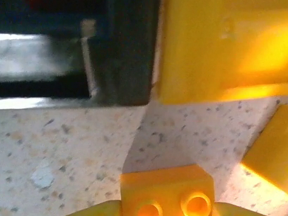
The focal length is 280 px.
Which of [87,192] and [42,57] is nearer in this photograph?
[42,57]

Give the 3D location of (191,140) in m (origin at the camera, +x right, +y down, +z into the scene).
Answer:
(0.019, 0.013, 0.109)

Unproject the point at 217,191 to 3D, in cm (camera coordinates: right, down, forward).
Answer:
(3.0, 3.4, 11.1)

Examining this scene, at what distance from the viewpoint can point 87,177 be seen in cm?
10.6

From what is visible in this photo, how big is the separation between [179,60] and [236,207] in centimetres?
4.9

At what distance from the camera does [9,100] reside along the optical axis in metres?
0.070

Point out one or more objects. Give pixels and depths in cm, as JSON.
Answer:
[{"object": "yellow two-by-two lego", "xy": [163, 194], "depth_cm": 8.9}, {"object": "yellow bin", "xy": [269, 24], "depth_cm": 6.1}, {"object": "black bin", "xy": [122, 31], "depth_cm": 5.5}]

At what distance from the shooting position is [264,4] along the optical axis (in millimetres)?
104

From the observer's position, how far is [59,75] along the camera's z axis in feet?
0.221

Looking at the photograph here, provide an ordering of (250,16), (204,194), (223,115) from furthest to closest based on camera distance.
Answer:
(223,115)
(204,194)
(250,16)

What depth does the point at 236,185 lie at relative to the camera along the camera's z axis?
0.112 m

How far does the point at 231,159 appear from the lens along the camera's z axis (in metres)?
0.111

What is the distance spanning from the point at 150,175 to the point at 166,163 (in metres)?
0.010

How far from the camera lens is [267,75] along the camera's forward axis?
0.236ft

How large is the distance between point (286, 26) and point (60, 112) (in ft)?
0.261

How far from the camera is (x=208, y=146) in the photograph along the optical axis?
11.0 cm

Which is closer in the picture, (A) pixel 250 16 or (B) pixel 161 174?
(A) pixel 250 16
